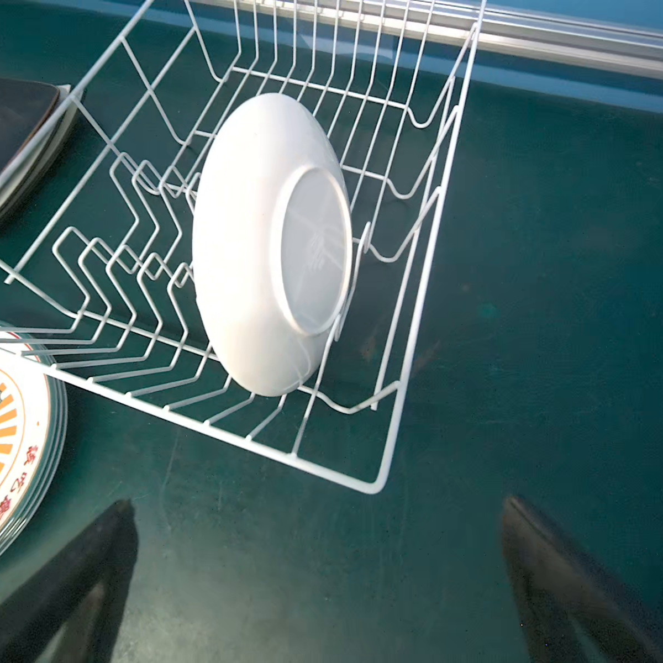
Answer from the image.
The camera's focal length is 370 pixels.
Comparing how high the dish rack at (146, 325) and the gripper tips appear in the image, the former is higher.
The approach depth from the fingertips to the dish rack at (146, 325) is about 24.5 cm.
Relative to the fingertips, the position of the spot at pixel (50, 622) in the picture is lower.
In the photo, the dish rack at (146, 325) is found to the left of the gripper.
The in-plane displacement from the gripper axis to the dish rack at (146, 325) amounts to 15.1 cm left and 8.8 cm down.
